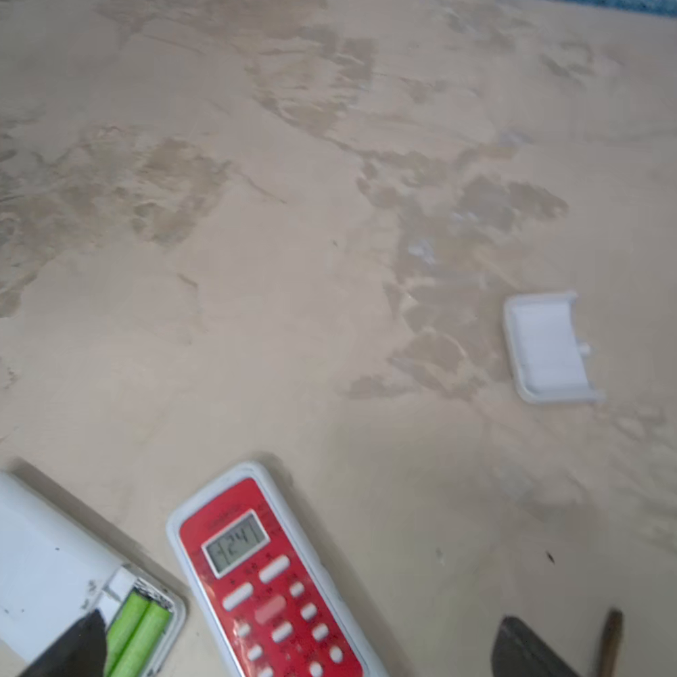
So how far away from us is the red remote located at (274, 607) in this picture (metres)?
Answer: 0.19m
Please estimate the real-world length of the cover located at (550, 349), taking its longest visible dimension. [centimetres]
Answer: 6cm
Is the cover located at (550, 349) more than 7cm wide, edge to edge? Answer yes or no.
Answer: No
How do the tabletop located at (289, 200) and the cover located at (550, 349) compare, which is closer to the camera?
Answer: The cover
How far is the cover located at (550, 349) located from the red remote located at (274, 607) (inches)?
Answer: 7in
